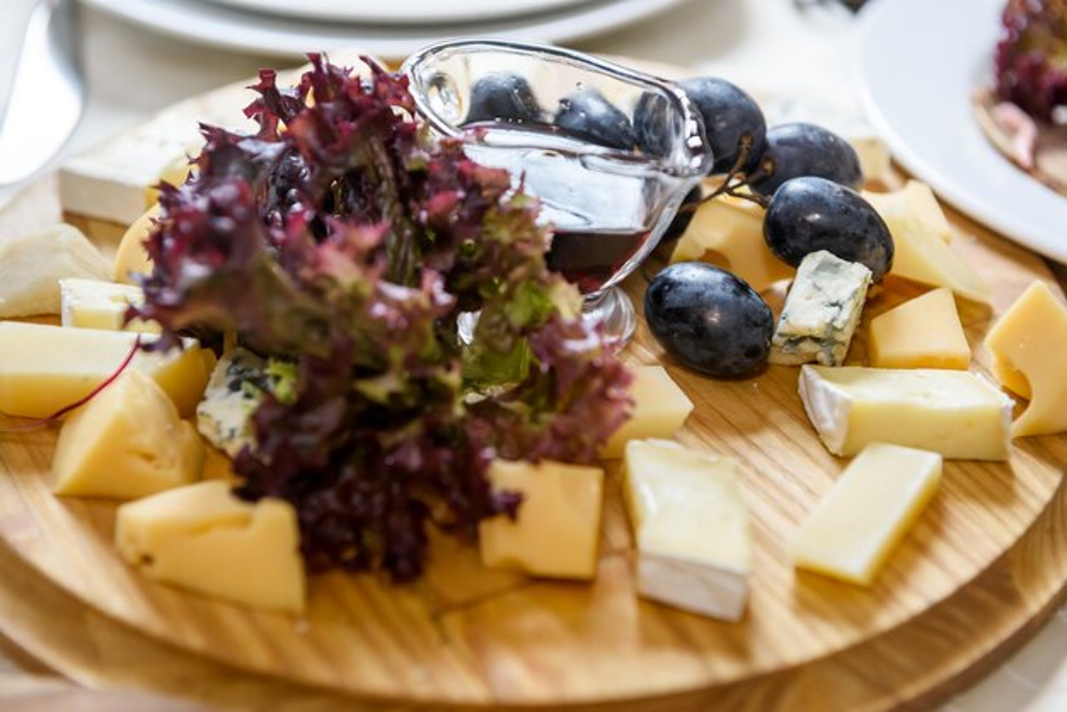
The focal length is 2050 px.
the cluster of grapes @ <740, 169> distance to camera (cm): 48.9
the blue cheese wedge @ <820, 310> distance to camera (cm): 44.6
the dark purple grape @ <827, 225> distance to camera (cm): 45.6
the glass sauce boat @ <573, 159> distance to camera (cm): 43.2
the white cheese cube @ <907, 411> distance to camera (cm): 42.3
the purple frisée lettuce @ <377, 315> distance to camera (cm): 37.6
